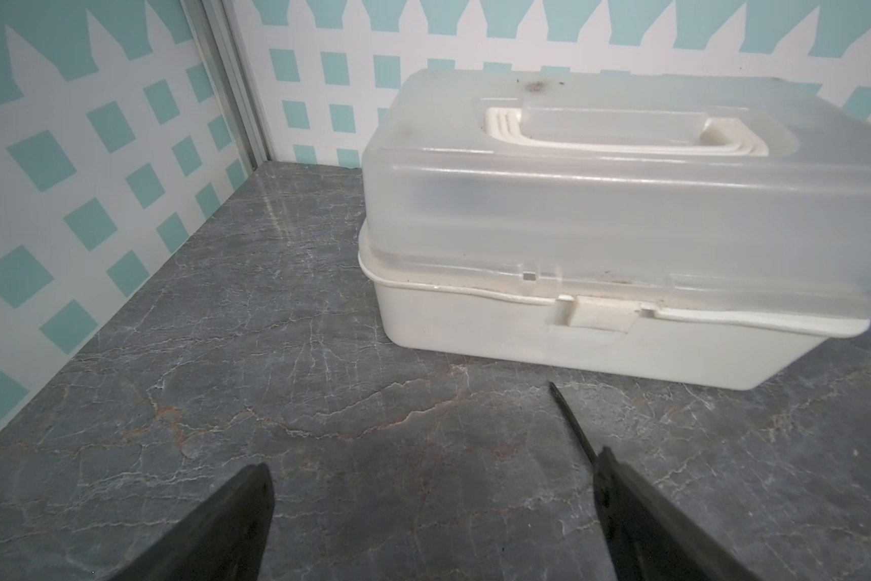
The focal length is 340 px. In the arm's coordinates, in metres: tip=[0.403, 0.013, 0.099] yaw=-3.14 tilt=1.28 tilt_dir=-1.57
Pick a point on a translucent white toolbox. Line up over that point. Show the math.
Translucent white toolbox: pixel (653, 226)
Where the gripper would land: (428, 564)
Gap right in the image ≈ 0.098 m
Gap up in the image ≈ 0.094 m
Image right, in the arm's axes = (cos(yaw), sin(yaw)) = (cos(-3.14), sin(-3.14)) = (-1.000, -0.002)
Image up, in the arm's axes = (-sin(yaw), cos(yaw)) = (0.002, -1.000)
Move = gap right × image right + gap up × image up = 0.098 × (-1.000, -0.002) + 0.094 × (0.002, -1.000) = (-0.098, -0.094) m
Target = tip + move = (0.403, 0.013) + (-0.098, -0.094) = (0.305, -0.081) m
Length of the move = √((-0.098)² + (-0.094)²) = 0.136 m
Lined up to begin with (within 0.02 m)? 0.136 ≥ 0.02, so no
